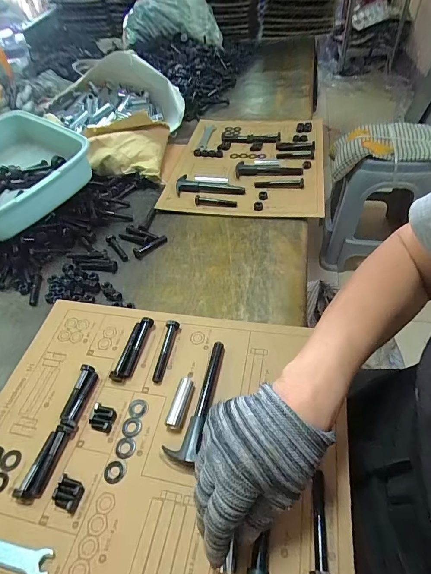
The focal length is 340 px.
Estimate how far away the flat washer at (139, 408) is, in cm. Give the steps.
Endpoints: (128, 408), (147, 408)
Physical span ≈ 2.1 cm
Span in the image = 147 - 128 = 19 px
Distance from the camera = focal length × physical span / span in the image = 340 × 2.1 / 19 = 37.6 cm
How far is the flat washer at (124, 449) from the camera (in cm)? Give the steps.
Endpoints: (125, 437), (125, 459)
Physical span ≈ 2.1 cm
Span in the image = 459 - 437 = 22 px
Distance from the camera = focal length × physical span / span in the image = 340 × 2.1 / 22 = 32.5 cm
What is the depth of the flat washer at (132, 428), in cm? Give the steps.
Endpoints: (122, 427), (142, 427)
Physical span ≈ 2.0 cm
Span in the image = 142 - 122 = 20 px
Distance from the camera = focal length × physical span / span in the image = 340 × 2.0 / 20 = 34.0 cm
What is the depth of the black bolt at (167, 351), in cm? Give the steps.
Endpoints: (174, 320), (157, 384)
Physical span ≈ 7.7 cm
Span in the image = √((174 - 157)² + (384 - 320)²) = 66 px
Distance from the camera = focal length × physical span / span in the image = 340 × 7.7 / 66 = 39.7 cm
